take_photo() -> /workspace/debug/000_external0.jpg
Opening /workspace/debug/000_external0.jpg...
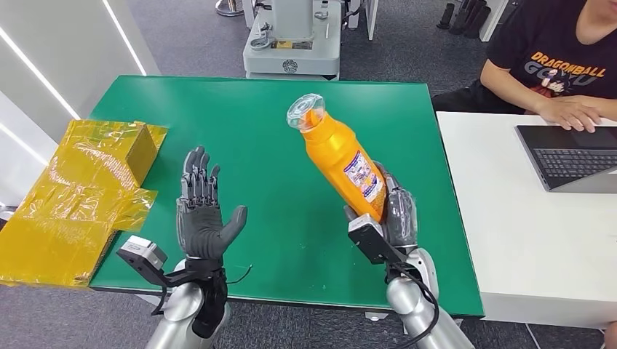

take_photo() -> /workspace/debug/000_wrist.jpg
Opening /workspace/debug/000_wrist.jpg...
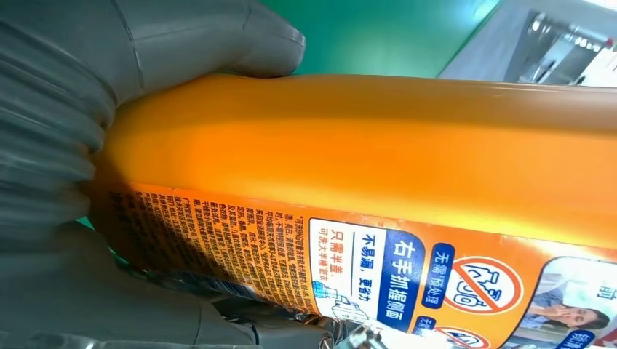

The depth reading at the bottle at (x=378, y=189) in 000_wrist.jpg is 71 mm.
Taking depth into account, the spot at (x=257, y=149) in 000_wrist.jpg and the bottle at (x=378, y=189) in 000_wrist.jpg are 31 mm apart.
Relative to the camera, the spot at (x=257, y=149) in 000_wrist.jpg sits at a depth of 78 mm.
